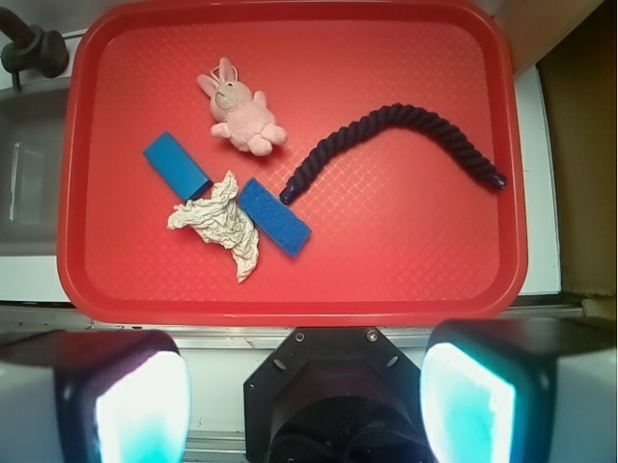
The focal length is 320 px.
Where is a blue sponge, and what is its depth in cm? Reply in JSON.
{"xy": [275, 215], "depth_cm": 27.8}
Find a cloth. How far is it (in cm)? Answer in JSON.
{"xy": [222, 222], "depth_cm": 26.3}
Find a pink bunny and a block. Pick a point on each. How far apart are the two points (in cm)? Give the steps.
Pink bunny: pixel (242, 110), depth ≈ 27.2 cm
Block: pixel (177, 166), depth ≈ 28.7 cm
Difference across the image ≈ 7.7 cm
Depth difference = 28.7 − 27.2 = 1.5 cm
Total distance = √(difference across the image² + depth difference²) = √(7.7² + 1.5²) = 7.8 cm
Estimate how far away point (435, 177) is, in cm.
29.3
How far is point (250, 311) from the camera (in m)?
0.28
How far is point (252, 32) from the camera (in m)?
0.31
